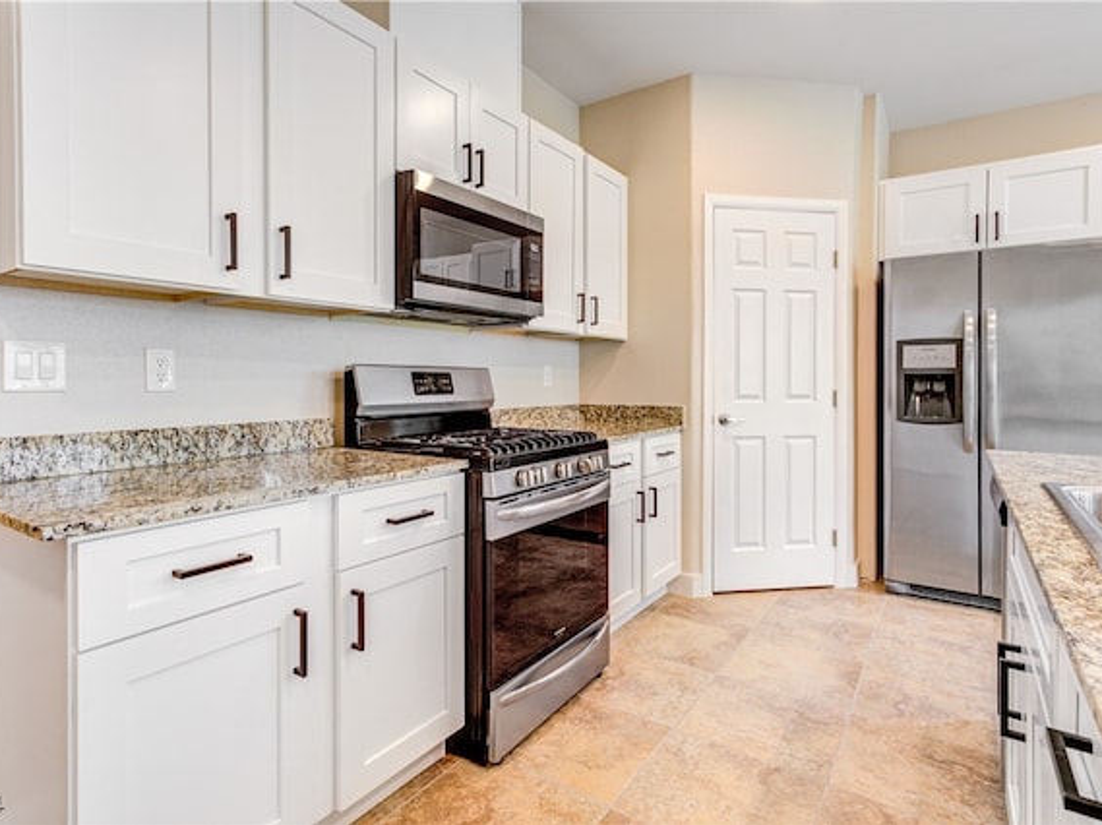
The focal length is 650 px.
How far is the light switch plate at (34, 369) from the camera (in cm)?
143.5
